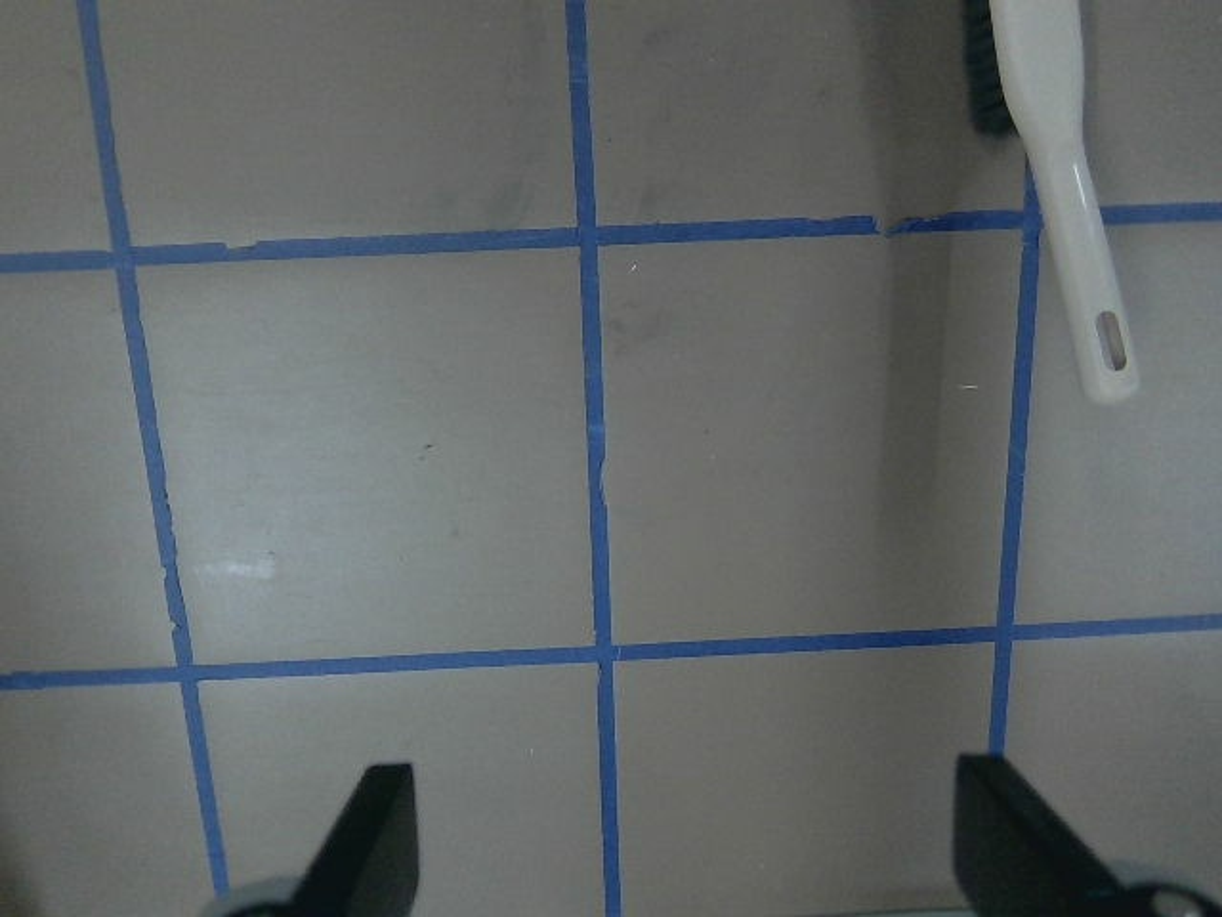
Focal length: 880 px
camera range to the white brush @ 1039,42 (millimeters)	403
